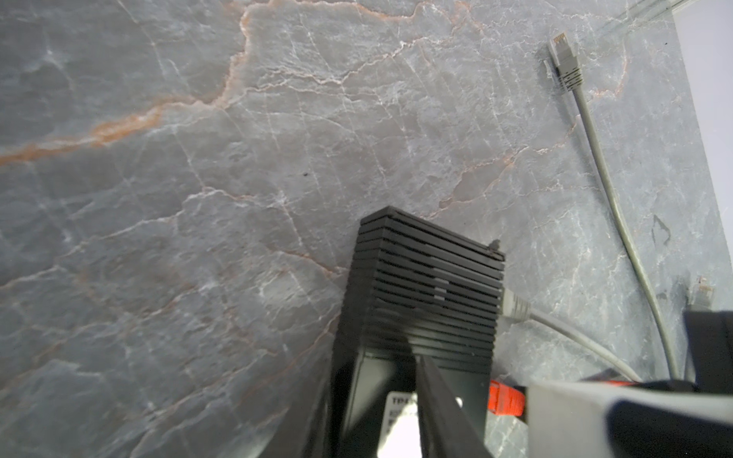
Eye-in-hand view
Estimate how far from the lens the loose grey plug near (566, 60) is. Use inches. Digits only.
8.2

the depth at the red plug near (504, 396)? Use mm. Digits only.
134

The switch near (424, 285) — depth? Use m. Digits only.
0.103

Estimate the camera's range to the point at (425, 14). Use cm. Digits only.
15.6

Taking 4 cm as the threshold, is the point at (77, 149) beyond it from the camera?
Yes

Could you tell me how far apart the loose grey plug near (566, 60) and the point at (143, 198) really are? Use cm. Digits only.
29.0

